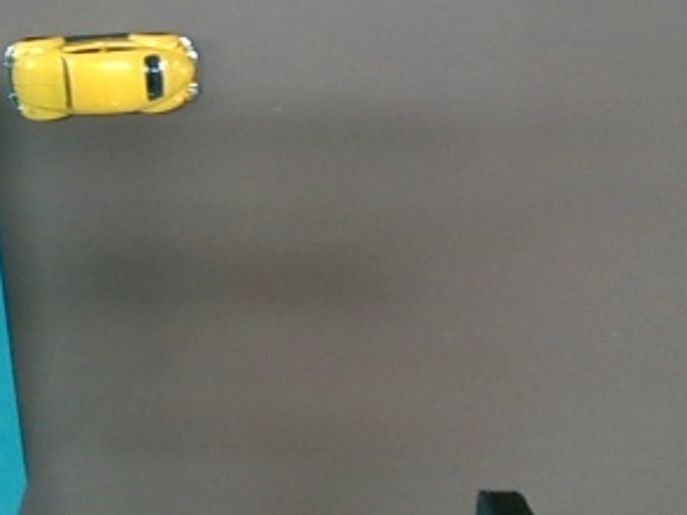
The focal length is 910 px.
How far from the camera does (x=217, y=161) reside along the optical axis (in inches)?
21.47

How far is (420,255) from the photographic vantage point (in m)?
0.577

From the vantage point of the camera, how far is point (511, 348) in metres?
0.606

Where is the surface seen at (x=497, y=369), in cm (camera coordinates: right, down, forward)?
(9.9, 7.2, 61.1)

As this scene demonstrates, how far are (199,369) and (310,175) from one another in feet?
0.490

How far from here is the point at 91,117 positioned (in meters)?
0.529

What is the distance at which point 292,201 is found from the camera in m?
0.558

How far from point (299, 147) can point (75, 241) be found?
0.498 feet

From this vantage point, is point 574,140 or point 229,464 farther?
point 229,464

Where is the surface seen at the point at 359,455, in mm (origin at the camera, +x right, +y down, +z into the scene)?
(9, 132, 626)

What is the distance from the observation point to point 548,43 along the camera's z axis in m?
0.536

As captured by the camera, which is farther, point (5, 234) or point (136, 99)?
point (5, 234)

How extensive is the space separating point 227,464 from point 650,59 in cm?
37.6

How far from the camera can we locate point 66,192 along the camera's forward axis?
1.786ft

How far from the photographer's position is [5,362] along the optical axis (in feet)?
1.827

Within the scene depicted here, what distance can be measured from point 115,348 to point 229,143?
0.512 ft

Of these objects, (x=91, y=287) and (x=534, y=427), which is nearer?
(x=91, y=287)

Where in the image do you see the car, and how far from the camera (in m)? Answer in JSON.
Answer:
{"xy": [105, 78], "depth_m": 0.492}
